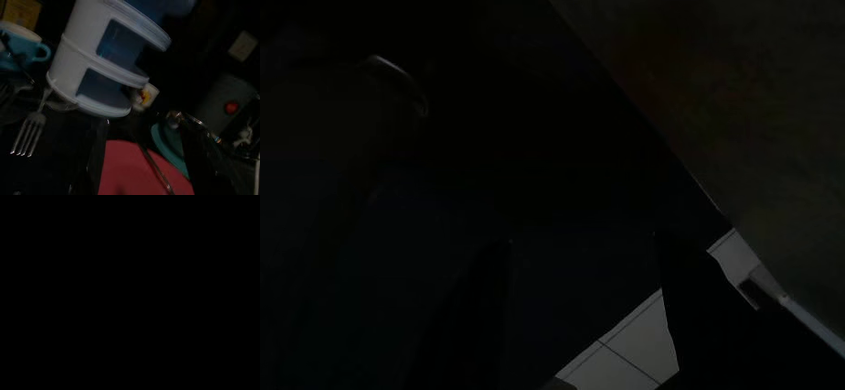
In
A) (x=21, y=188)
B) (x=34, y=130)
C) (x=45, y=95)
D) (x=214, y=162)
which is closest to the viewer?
(x=214, y=162)

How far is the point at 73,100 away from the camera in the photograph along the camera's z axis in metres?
0.347

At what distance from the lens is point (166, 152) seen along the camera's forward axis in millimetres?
353

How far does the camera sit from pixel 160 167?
289mm

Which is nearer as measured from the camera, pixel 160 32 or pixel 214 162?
pixel 214 162

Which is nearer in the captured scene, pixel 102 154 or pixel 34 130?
pixel 102 154

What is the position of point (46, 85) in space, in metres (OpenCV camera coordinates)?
(-0.187, -0.025, 0.358)

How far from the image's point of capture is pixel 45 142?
216mm

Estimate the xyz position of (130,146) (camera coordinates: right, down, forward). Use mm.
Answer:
(-2, 88, 290)

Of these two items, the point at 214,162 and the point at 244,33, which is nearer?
the point at 214,162

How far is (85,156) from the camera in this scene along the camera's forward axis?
7.0 centimetres

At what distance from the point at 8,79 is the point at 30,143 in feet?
0.538

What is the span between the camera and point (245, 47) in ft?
1.983

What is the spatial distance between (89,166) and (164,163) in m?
0.262

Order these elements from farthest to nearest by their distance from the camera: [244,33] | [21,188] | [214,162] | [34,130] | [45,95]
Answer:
[244,33] > [45,95] > [34,130] > [21,188] > [214,162]

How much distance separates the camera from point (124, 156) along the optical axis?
0.262 meters

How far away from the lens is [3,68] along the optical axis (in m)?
0.335

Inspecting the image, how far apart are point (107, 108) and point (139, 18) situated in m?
0.197

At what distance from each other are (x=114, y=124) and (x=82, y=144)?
0.991 ft

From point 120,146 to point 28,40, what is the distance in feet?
0.932

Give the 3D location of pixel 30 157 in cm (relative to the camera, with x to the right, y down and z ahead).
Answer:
(-11.7, 7.0, 18.8)

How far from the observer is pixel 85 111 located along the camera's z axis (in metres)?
0.345

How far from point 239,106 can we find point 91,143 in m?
0.583
